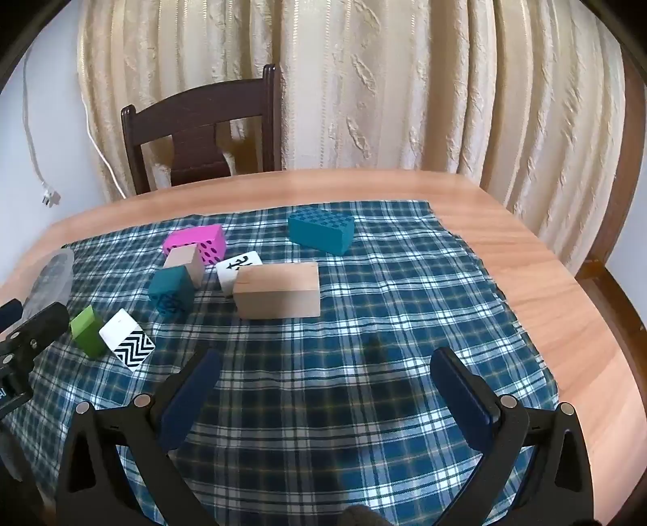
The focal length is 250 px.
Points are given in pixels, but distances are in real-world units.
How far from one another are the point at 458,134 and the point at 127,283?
77.1cm

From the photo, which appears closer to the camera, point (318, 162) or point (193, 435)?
point (193, 435)

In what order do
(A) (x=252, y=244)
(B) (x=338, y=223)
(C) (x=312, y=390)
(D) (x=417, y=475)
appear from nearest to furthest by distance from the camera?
1. (D) (x=417, y=475)
2. (C) (x=312, y=390)
3. (B) (x=338, y=223)
4. (A) (x=252, y=244)

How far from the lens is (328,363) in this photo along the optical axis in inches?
5.89

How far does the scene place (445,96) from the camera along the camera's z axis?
0.485m

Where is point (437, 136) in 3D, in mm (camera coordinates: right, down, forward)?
(318, -388, 574)

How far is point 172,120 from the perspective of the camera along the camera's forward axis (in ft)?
1.287

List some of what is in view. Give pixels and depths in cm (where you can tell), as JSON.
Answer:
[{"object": "long plain block", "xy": [277, 295], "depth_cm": 16.5}, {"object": "wooden table", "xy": [546, 259]}]

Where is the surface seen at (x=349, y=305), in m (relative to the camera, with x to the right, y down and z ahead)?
(0.019, 0.024, 0.188)

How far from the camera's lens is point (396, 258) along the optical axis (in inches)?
9.09

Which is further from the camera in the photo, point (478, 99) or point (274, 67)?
point (478, 99)

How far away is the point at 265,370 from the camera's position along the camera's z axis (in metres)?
0.145

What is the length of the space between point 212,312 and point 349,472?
0.494 ft

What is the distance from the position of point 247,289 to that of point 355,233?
144mm

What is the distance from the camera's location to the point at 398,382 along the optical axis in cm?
13.8

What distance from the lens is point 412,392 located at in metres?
0.132

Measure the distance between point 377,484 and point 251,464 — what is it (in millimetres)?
67

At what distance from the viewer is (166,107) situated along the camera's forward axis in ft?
1.216
